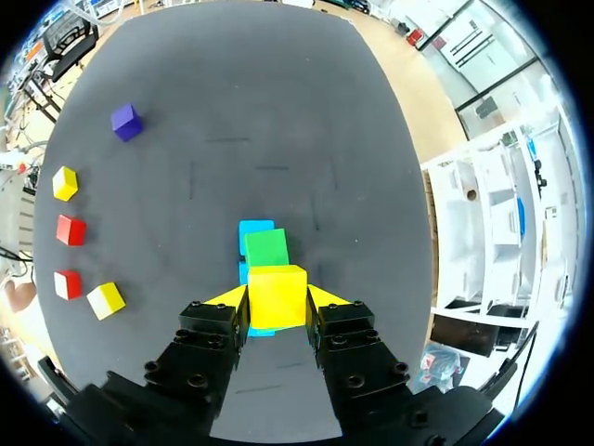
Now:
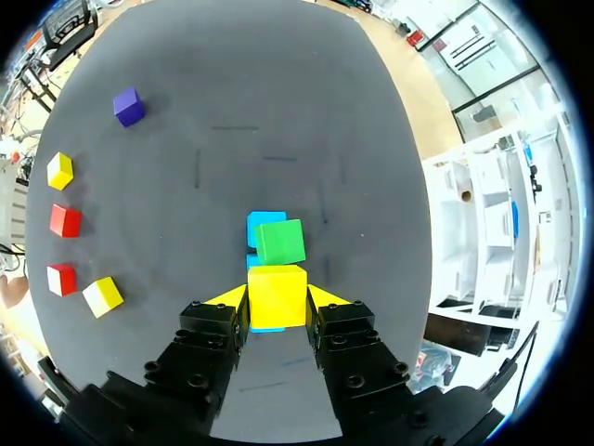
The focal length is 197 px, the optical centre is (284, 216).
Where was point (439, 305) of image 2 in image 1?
[447, 306]
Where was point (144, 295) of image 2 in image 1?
[144, 299]
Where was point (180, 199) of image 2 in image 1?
[177, 209]
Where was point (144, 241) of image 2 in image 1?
[144, 248]
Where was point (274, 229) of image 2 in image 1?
[260, 236]
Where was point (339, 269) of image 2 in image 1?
[333, 275]
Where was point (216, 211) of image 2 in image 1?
[211, 220]
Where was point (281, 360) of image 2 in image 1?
[277, 364]
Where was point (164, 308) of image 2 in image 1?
[164, 311]
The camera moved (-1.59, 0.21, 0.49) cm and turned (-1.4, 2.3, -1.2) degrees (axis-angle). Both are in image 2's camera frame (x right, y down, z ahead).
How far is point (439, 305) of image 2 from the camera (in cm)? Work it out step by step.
Match in image 1: (447, 306)
Lens distortion: too large to triangulate
Depth by eye ≈ 102.9 cm
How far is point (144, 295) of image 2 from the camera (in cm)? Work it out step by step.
Match in image 1: (144, 299)
Lens distortion: too large to triangulate
Depth by eye ≈ 14.8 cm
